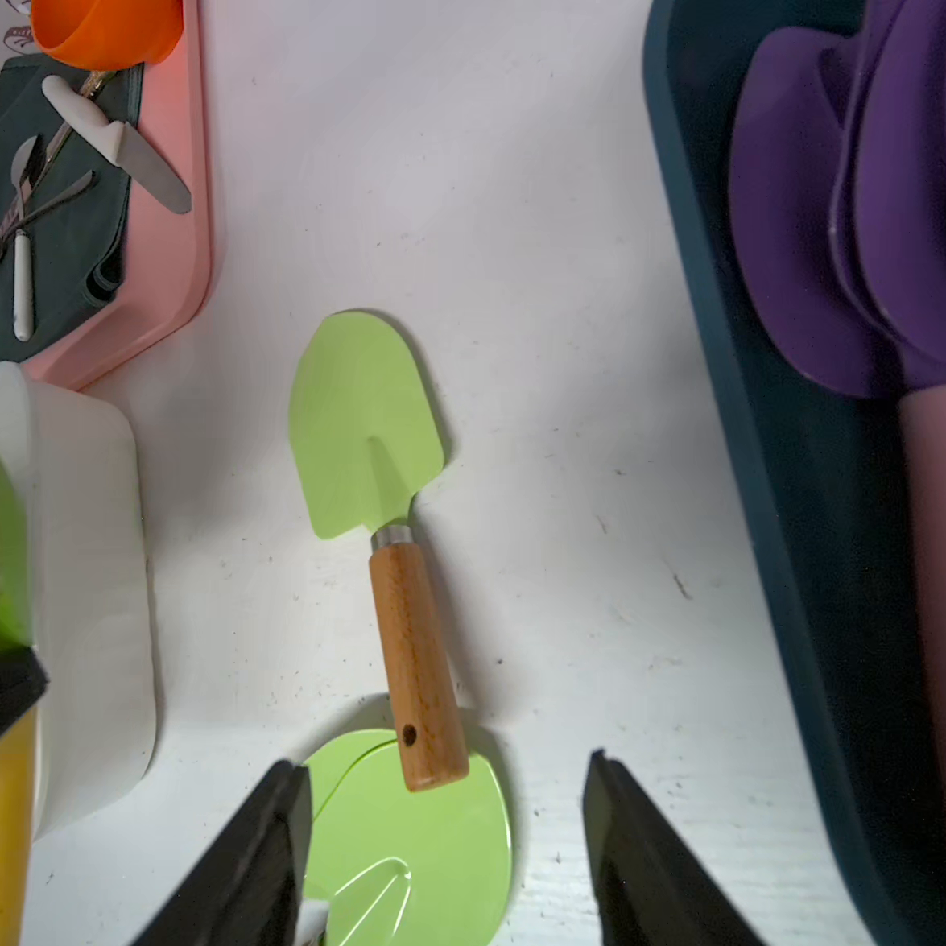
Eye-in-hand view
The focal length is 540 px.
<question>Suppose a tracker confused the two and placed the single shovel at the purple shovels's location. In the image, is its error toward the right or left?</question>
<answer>right</answer>
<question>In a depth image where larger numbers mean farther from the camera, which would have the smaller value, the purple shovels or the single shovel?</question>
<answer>the purple shovels</answer>
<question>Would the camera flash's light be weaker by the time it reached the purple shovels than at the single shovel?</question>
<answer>no</answer>
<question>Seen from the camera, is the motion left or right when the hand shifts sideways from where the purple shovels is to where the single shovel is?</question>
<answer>left</answer>
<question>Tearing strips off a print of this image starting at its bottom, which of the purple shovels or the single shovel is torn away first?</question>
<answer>the single shovel</answer>
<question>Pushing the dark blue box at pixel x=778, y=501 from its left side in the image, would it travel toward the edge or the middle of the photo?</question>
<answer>the edge</answer>
